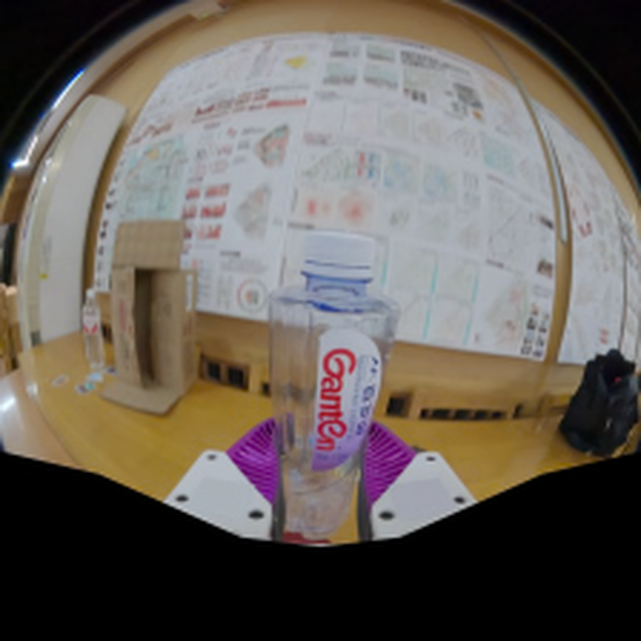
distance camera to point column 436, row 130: 19.0 inches
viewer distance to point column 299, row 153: 21.4 inches
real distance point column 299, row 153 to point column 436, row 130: 15.5 inches
